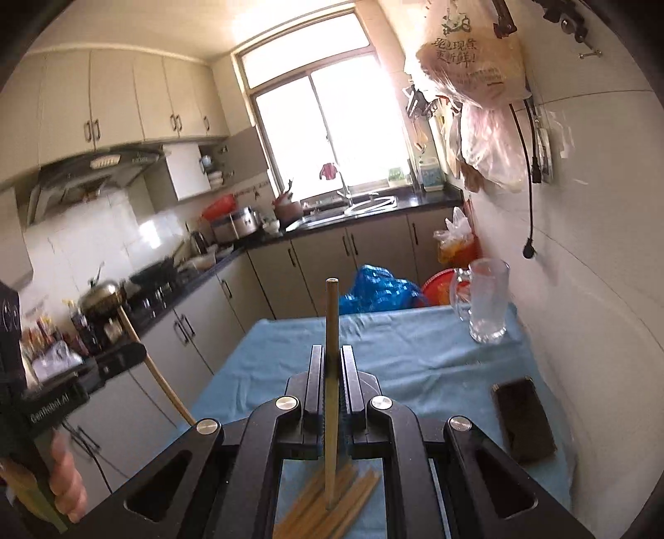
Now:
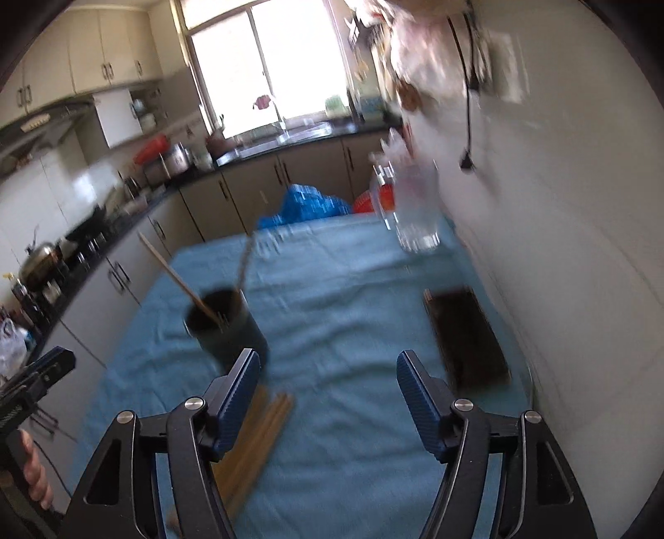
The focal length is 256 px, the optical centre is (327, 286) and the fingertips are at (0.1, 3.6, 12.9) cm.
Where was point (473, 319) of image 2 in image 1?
[531, 406]
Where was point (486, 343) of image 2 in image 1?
[540, 425]
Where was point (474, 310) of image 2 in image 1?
[532, 397]
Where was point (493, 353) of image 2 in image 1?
[544, 432]
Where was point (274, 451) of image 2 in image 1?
[360, 517]
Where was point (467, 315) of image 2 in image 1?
[526, 402]
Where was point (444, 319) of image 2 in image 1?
[506, 406]
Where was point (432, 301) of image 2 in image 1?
[498, 391]
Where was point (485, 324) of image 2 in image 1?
[540, 408]
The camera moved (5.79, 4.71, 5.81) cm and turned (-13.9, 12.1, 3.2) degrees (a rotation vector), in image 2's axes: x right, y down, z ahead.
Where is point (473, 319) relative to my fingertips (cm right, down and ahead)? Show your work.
Match in image 1: (531, 406)
Lens distortion: too large to triangulate
Depth ≈ 29.5 cm
Right of the camera ≈ 19.3 cm
Down from the camera ≈ 4.4 cm
From the fingertips = (right, down, depth) − fingertips = (19.3, 4.4, 29.5) − (0.1, 3.6, 12.9) = (19.2, 0.8, 16.6) cm
Between the fingers? no
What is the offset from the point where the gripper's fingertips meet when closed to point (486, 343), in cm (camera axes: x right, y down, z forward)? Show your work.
Match in image 1: (540, 425)
Lens distortion: too large to triangulate
Depth ≈ 26.5 cm
Right of the camera ≈ 19.7 cm
Down from the camera ≈ 7.0 cm
From the fingertips = (right, down, depth) − fingertips = (19.7, 7.0, 26.5) − (0.1, 3.6, 12.9) = (19.6, 3.4, 13.6) cm
Between the fingers? no
